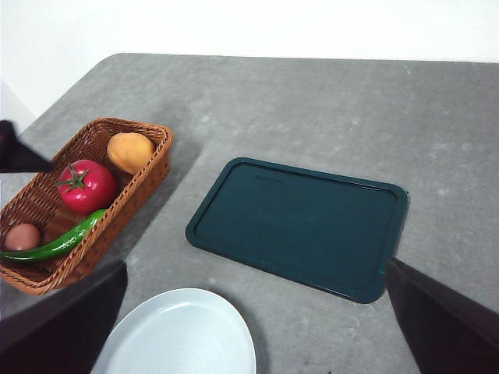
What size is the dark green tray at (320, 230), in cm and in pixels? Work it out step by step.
Physical span ≈ 26.7 cm
Edge pixels: (211, 189), (394, 249)
Span in the image = √((394 - 211)² + (249 - 189)²) = 193 px
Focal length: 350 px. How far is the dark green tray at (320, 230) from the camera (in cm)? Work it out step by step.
Depth = focal length · physical span / span in the image = 350 · 26.7 / 193 = 48.4 cm
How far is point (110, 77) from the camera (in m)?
0.866
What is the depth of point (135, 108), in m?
0.746
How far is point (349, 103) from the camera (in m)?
0.590
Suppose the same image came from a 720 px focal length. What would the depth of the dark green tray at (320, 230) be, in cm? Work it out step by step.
Depth = focal length · physical span / span in the image = 720 · 26.7 / 193 = 99.6 cm
